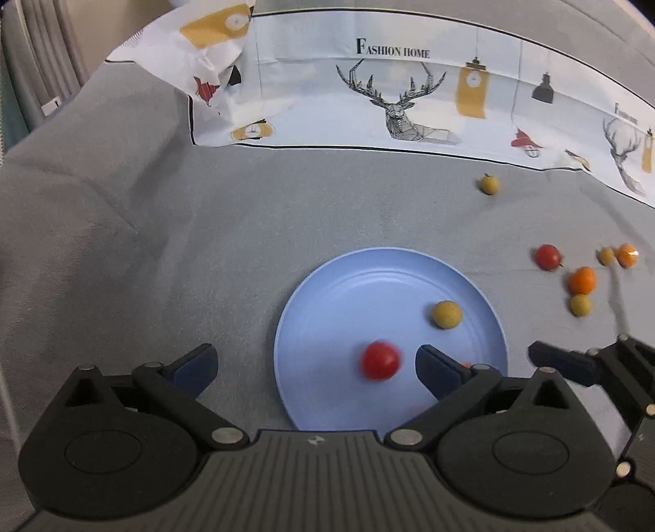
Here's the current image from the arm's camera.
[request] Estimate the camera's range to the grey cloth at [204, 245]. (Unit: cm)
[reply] 30.2 cm
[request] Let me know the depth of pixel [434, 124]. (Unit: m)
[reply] 0.440 m
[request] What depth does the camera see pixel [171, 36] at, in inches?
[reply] 11.4 in
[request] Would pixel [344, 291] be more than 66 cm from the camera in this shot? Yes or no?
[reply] no
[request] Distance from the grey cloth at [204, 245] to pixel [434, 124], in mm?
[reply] 407 mm
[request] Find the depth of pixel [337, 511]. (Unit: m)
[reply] 0.038 m
